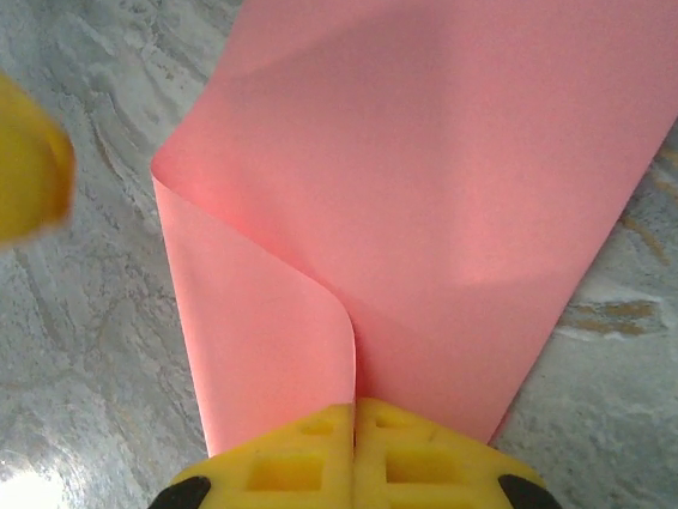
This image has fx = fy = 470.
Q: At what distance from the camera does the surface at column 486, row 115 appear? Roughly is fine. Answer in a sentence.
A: In this image, the depth of the surface at column 486, row 115 is roughly 0.08 meters.
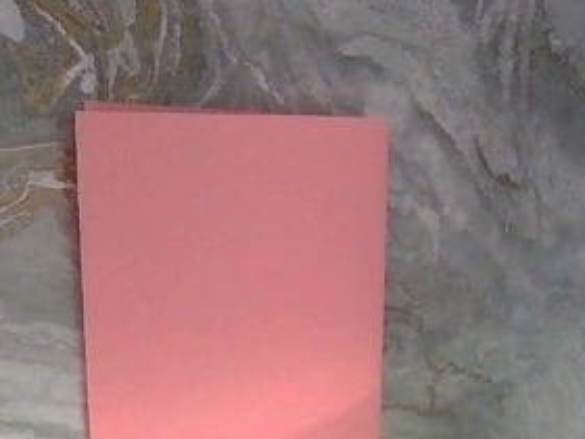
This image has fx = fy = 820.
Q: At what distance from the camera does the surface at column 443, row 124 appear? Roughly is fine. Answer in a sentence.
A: In this image, the depth of the surface at column 443, row 124 is roughly 0.27 meters.
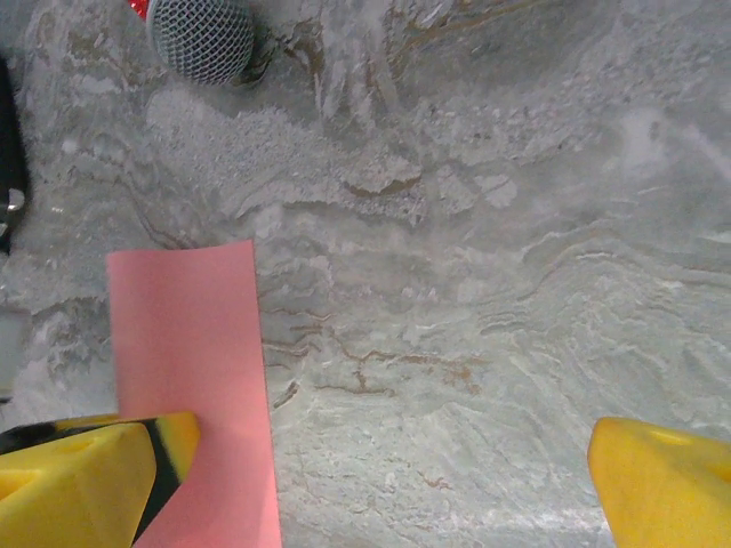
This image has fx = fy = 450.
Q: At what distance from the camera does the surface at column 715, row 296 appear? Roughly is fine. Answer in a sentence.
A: In this image, the depth of the surface at column 715, row 296 is roughly 0.13 meters.
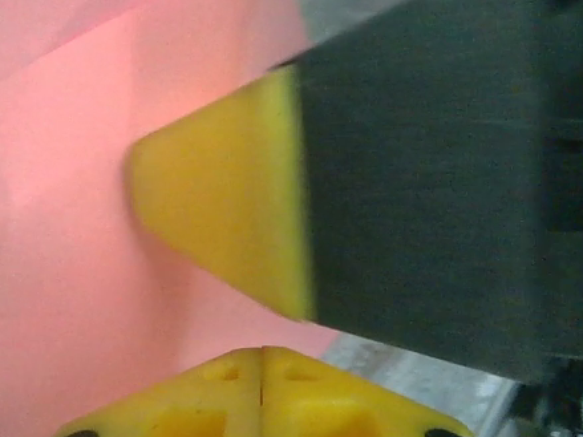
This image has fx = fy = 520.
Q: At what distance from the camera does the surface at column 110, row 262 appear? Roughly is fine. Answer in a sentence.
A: In this image, the depth of the surface at column 110, row 262 is roughly 0.09 meters.
